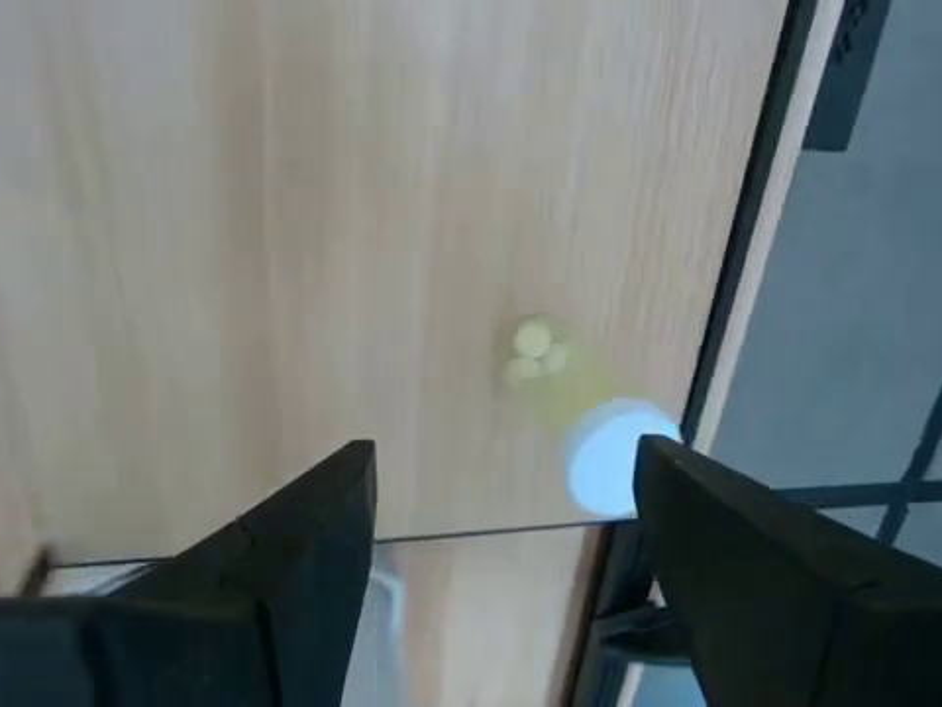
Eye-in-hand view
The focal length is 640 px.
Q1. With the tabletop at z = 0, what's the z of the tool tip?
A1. 7.8 cm

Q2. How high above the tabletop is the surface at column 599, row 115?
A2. 0.0 cm

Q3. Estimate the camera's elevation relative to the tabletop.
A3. 16.5 cm

